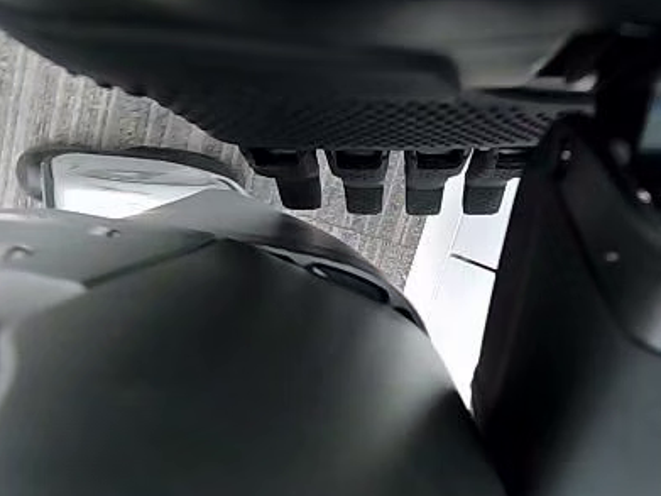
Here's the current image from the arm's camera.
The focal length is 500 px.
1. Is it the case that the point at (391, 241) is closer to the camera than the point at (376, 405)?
No
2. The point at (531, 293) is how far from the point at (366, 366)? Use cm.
2.5
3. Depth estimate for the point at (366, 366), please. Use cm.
6.8
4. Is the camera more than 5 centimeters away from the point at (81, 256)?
Yes
